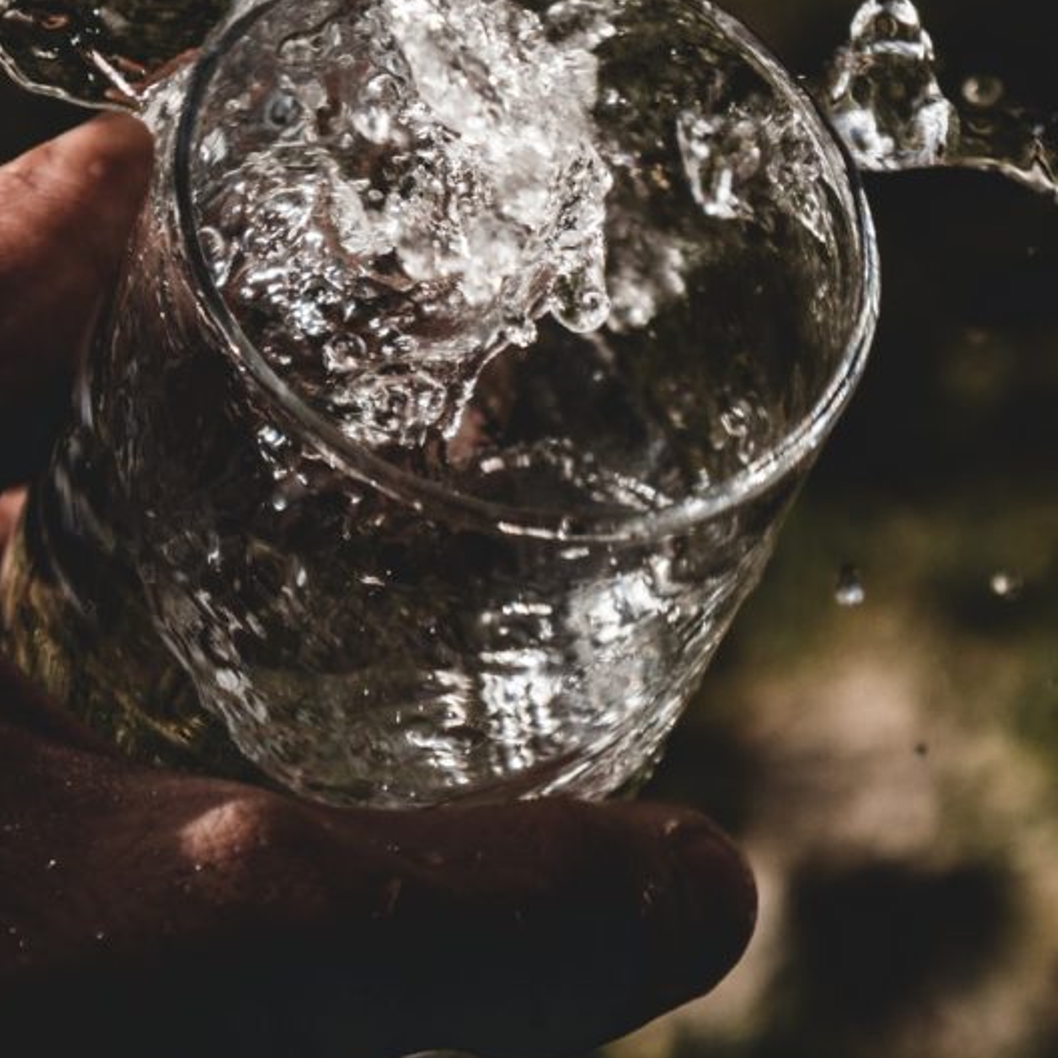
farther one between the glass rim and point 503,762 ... point 503,762
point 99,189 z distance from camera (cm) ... 40.3
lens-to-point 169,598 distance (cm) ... 34.0
